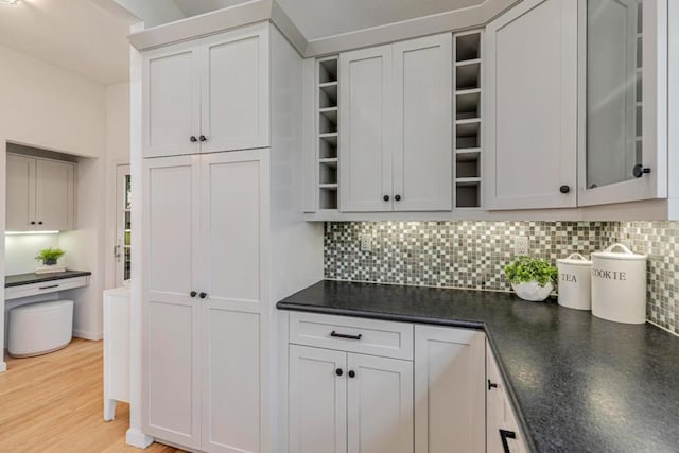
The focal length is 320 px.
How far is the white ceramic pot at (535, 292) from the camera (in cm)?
172.9
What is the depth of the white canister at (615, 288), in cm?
136.2
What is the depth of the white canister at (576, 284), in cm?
160.1
